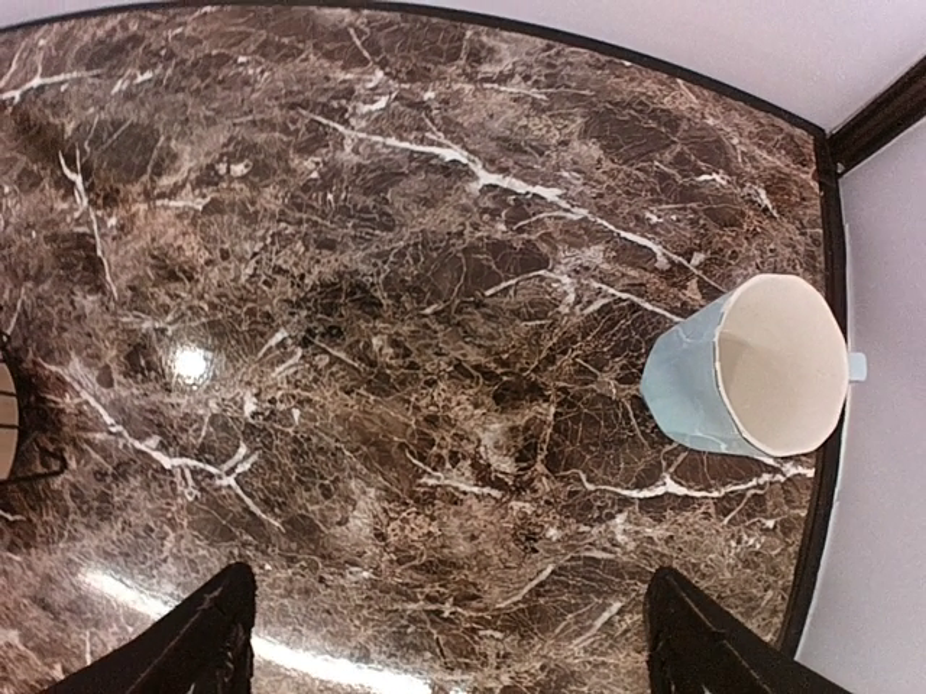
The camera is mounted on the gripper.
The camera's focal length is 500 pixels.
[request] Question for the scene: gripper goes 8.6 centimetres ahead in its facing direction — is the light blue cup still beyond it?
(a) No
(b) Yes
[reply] (b) Yes
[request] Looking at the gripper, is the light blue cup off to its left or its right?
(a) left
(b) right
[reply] (b) right
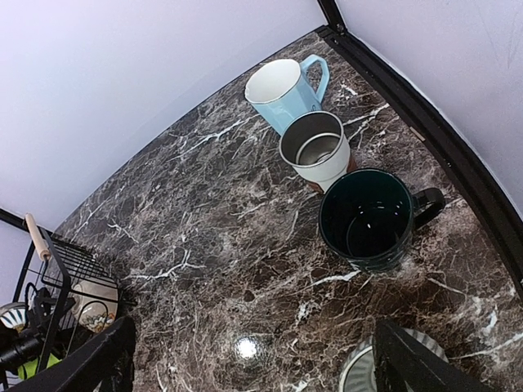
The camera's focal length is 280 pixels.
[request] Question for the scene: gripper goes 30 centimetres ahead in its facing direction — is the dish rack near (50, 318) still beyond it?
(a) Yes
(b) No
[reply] (b) No
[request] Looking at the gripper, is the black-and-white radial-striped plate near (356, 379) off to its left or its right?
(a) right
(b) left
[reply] (a) right
